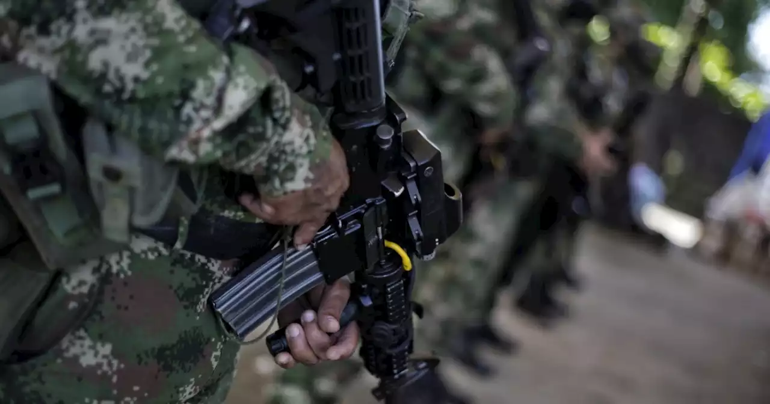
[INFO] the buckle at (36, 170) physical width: 5.1cm.
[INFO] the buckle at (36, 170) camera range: 117.4cm.
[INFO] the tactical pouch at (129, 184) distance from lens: 119.3cm.
